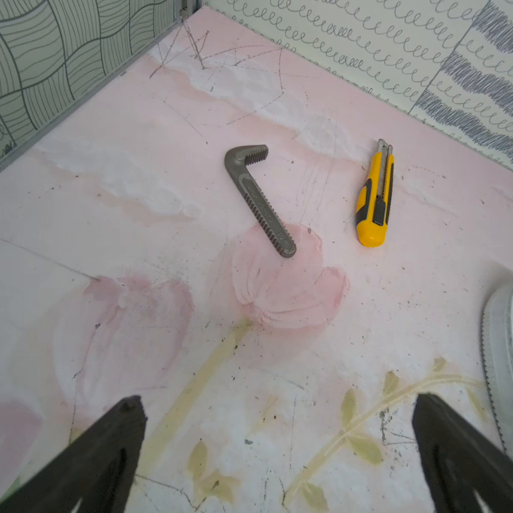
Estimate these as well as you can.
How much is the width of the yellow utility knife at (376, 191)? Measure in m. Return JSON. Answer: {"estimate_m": 0.04}
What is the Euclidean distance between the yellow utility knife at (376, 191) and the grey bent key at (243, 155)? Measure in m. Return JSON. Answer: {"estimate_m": 0.15}
